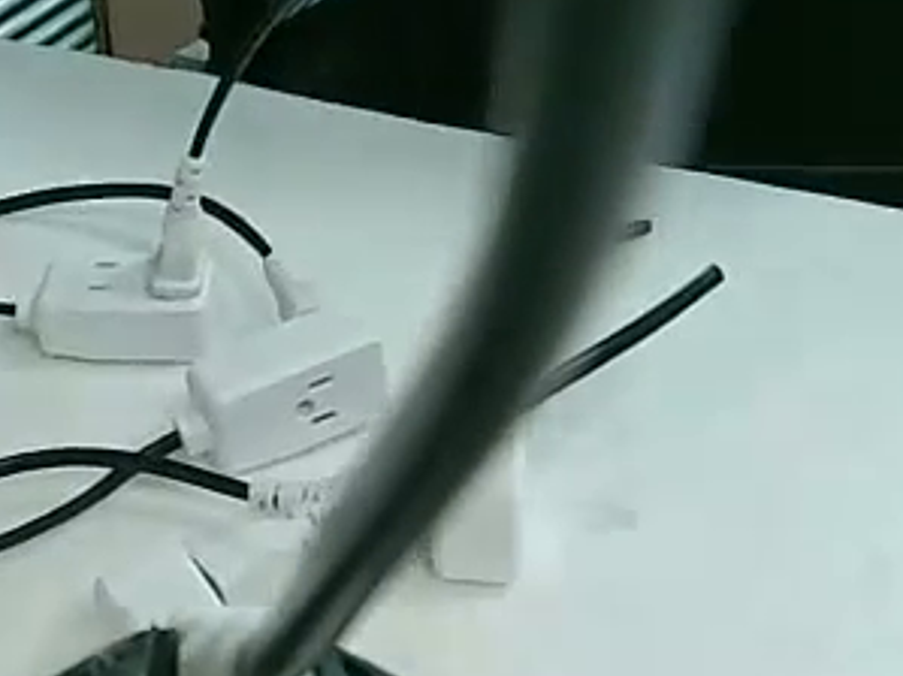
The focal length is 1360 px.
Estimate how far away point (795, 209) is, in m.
0.44
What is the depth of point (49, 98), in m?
0.51
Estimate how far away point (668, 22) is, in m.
0.06
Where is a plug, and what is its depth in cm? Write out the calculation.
Position in the image: (288, 387)
Edge pixels: (178, 425), (381, 358)
Apparent size = sqrt((381 - 178)**2 + (425 - 358)**2) = 214 px
True size ~ 5.4 cm
Distance from the camera = focal length * true size / apparent size = 1360 * 5.4 / 214 = 34.3 cm
